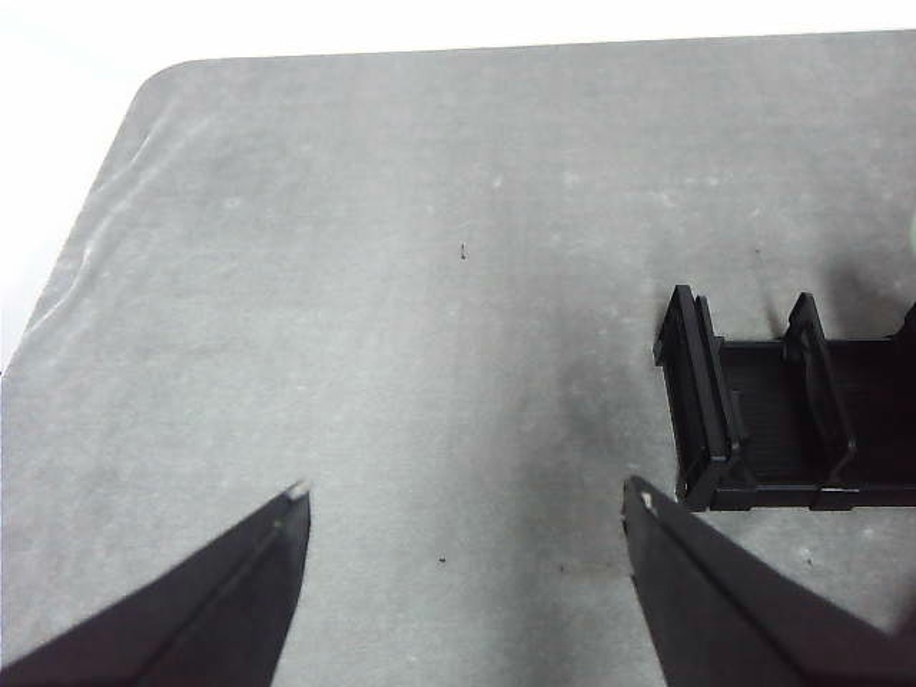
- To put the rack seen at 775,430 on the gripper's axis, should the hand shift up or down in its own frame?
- down
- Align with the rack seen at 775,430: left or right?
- right
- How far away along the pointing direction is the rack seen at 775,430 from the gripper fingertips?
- 278 millimeters
